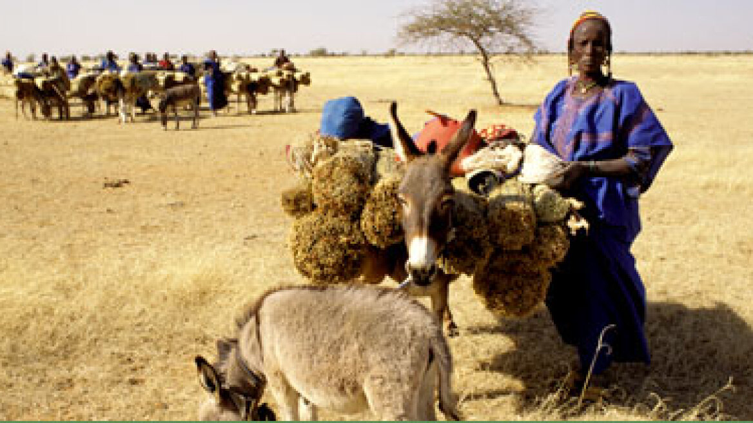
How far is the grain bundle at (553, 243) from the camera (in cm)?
355.5
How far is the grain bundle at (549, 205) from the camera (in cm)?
356.2
